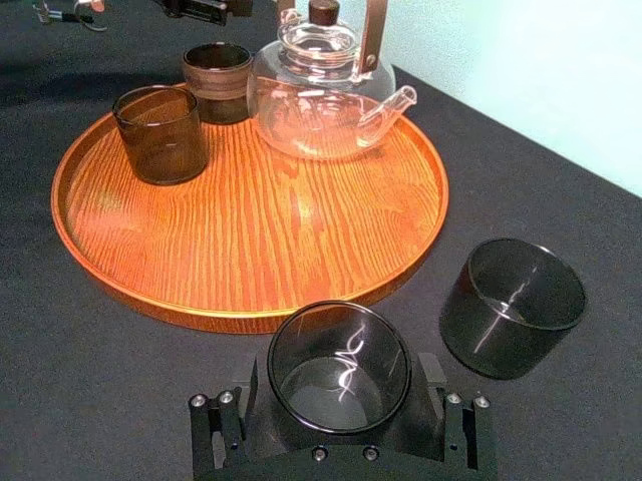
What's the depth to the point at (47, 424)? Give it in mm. 206 millimetres
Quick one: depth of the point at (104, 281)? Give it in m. 0.248 metres
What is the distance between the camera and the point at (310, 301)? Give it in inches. 10.5 inches
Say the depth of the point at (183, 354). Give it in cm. 23.7 centimetres
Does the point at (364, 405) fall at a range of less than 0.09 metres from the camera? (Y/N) N
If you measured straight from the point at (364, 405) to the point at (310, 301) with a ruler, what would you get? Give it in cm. 8.0 centimetres
